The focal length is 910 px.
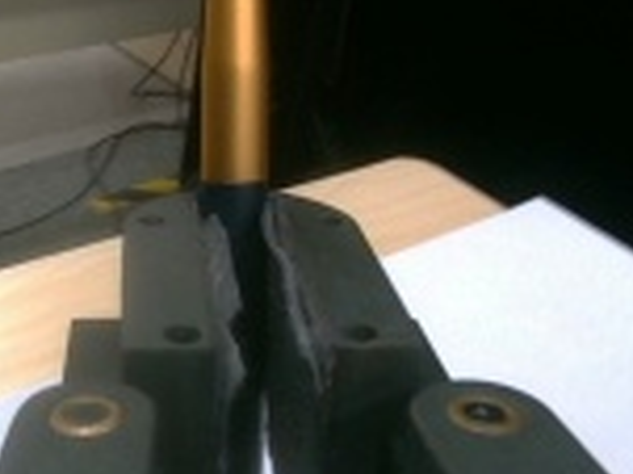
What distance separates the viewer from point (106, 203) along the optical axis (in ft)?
5.675

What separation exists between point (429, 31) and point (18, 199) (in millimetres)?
817

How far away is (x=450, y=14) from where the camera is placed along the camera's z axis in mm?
1343

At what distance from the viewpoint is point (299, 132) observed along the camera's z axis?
1606 millimetres

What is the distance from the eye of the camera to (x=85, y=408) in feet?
0.228

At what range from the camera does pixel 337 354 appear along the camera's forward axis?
0.078m

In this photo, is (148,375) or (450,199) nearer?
(148,375)

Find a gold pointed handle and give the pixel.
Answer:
(232,6)

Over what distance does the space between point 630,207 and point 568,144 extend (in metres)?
0.113

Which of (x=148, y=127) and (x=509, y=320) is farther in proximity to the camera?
(x=148, y=127)

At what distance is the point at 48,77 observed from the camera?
6.278 ft

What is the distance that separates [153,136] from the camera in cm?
200.5

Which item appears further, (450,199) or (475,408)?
(450,199)

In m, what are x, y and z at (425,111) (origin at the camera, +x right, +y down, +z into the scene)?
(0.158, -0.192, 1.432)

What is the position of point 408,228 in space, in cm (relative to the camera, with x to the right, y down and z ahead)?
(5.5, -0.6, 59.9)

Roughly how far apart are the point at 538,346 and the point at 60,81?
1.639 metres

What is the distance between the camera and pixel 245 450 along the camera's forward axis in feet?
0.313
